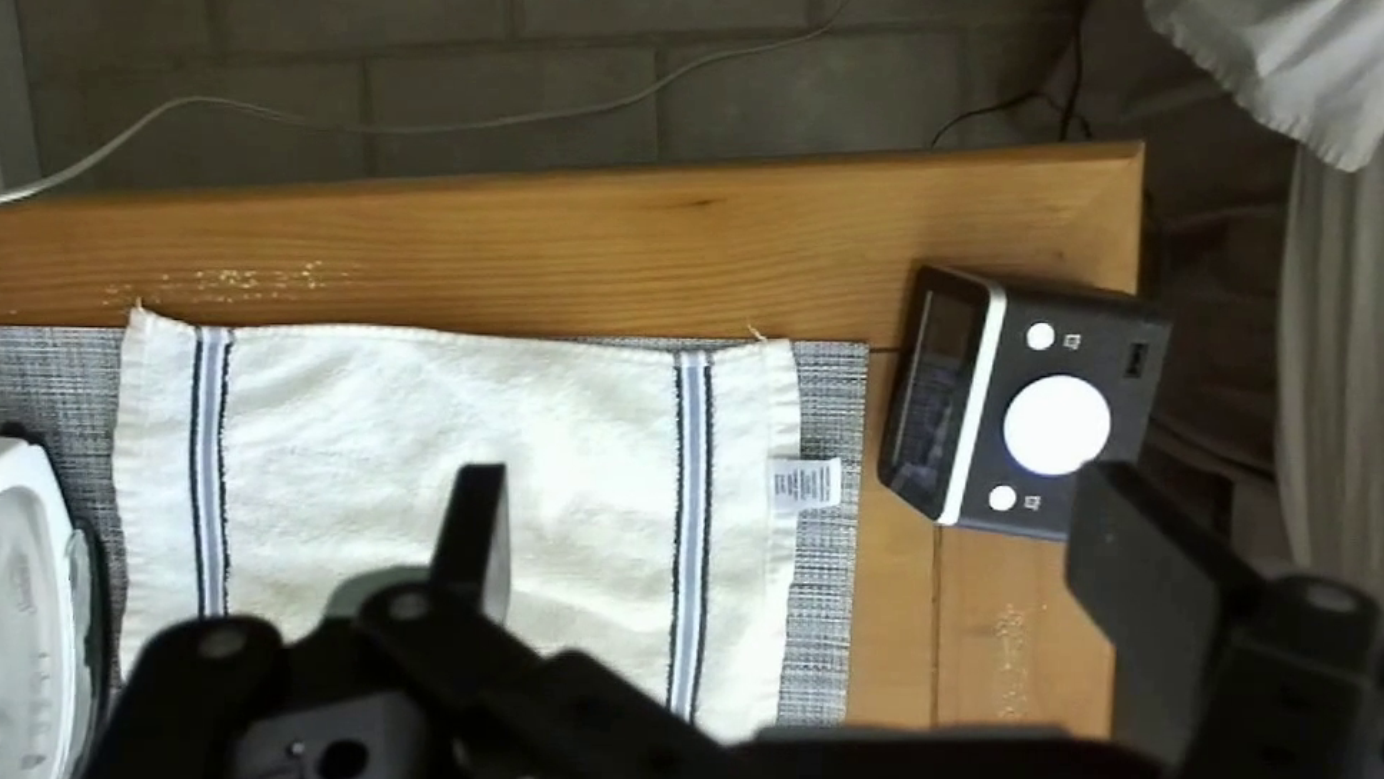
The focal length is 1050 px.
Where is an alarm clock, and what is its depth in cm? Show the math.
Location: (1031, 368)
Edge pixels: (996, 530), (1046, 284)
Span in the image = sqrt((1046 - 996)^2 + (530 - 284)^2) = 251 px
Real span ≈ 10.1 cm
Distance from the camera = focal length * real span / span in the image = 1050 * 10.1 / 251 = 42.3 cm
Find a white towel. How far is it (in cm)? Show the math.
Location: (300, 432)
Edge pixels: (120, 509), (792, 541)
Span in the image = sqrt((792 - 120)^2 + (541 - 509)^2) = 673 px
Real span ≈ 32.4 cm
Distance from the camera = focal length * real span / span in the image = 1050 * 32.4 / 673 = 50.5 cm
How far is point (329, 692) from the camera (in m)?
0.111
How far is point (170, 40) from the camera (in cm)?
110.1
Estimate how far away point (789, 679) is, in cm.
51.2
